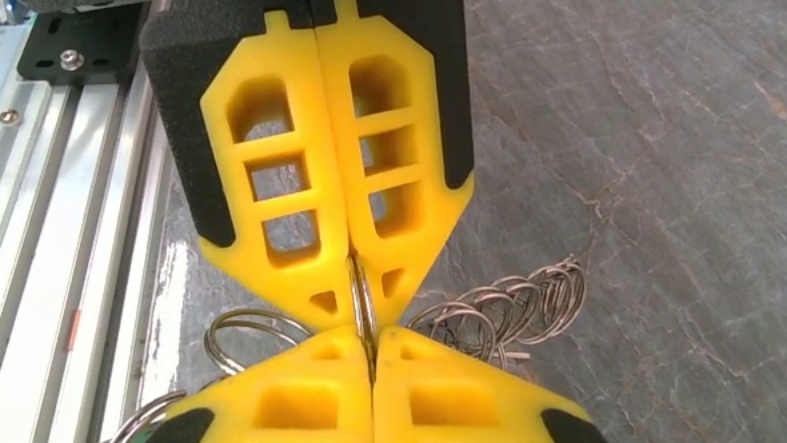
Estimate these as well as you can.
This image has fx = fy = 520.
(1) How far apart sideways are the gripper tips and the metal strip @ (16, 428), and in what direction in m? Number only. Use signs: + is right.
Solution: -0.157
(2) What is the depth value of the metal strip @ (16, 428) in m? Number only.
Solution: 0.225
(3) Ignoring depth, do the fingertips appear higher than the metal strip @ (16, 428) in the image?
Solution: yes
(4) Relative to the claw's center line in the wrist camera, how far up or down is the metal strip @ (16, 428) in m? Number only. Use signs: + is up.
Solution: -0.133
